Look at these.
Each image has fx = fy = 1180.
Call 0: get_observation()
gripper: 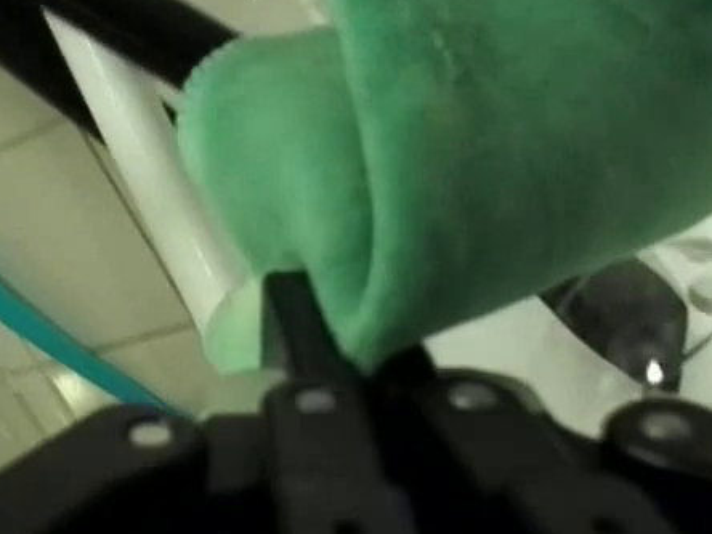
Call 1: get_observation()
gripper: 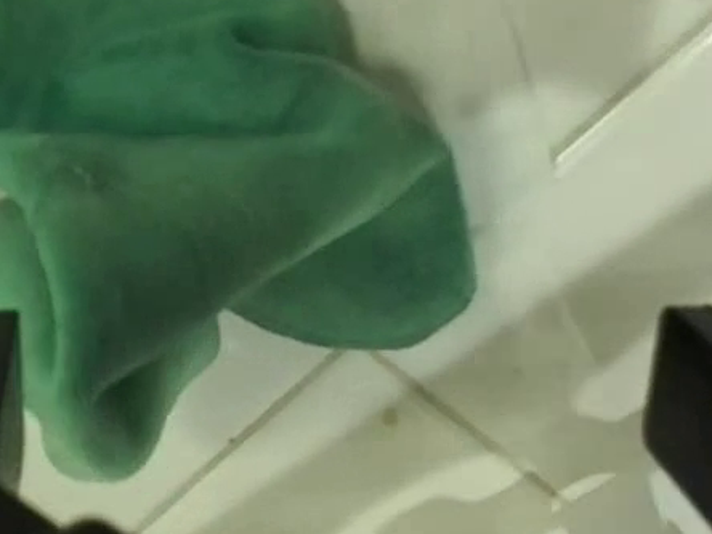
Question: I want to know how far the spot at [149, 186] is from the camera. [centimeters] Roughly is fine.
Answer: 20

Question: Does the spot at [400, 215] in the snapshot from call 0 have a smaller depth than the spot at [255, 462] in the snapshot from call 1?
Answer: yes

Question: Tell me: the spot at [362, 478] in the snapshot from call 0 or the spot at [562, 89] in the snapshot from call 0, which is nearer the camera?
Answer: spot at [362, 478] in the snapshot from call 0

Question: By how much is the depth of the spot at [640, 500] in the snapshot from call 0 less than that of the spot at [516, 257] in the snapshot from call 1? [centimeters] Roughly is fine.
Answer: 17

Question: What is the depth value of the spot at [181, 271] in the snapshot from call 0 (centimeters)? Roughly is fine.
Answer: 38

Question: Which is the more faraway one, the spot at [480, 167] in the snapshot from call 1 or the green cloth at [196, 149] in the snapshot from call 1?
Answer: spot at [480, 167] in the snapshot from call 1

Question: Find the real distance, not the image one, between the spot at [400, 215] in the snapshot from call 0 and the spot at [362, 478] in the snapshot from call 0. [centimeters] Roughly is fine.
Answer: 4

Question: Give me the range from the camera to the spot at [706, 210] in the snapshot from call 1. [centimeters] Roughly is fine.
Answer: 28

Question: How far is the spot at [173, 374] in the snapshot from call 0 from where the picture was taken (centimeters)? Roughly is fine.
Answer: 58

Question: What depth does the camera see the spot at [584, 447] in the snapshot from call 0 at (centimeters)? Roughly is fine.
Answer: 13

